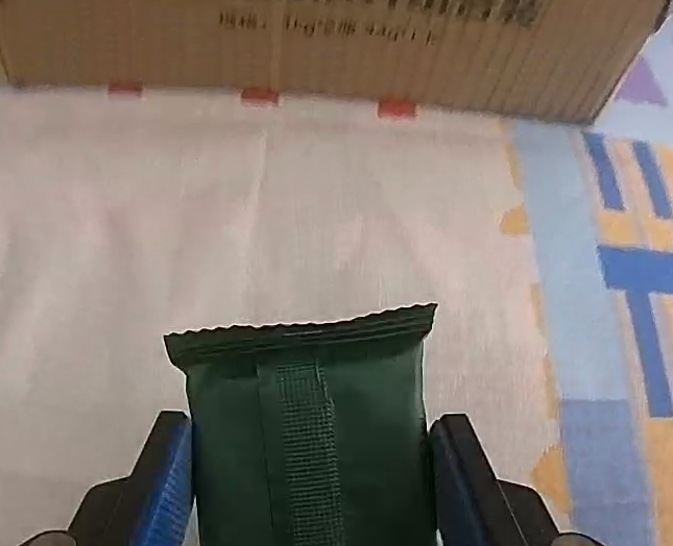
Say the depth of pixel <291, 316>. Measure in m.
Around 0.182 meters.
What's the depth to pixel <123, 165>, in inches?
Approximately 8.0 inches.
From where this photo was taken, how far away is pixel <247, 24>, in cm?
It's about 19.7 centimeters away.
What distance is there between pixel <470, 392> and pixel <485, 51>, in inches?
Approximately 4.5 inches.
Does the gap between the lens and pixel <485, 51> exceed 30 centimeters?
No.
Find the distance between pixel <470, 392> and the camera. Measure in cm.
Around 17.6 centimeters.
